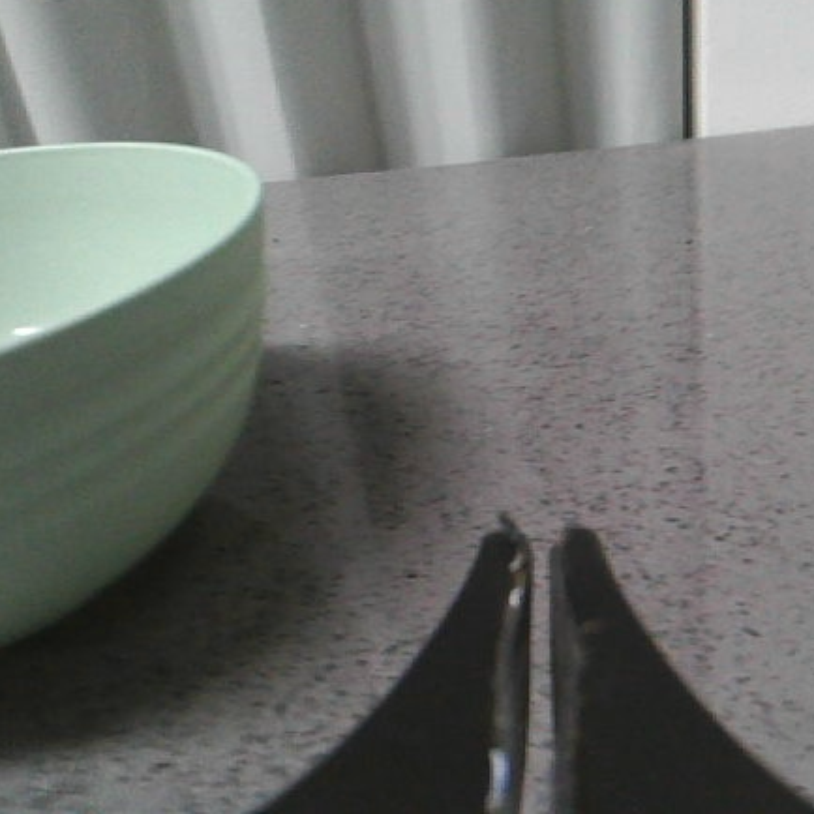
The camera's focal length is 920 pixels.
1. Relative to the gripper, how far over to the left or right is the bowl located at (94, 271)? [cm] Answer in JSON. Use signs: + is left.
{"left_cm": 14.9}
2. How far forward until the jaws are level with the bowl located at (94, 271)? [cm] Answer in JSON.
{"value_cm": 21.3}
